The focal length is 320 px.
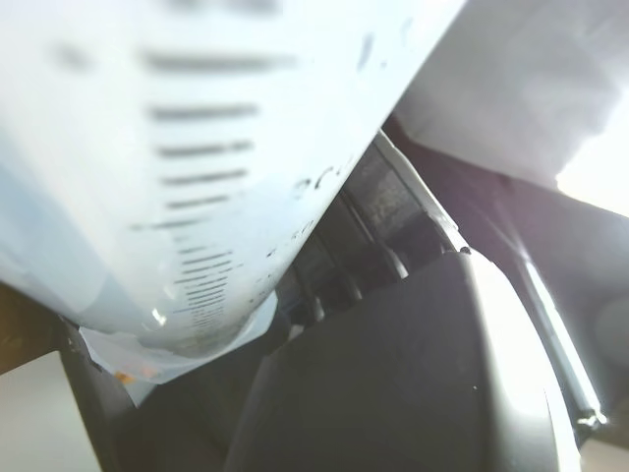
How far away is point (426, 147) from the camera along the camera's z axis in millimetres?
552
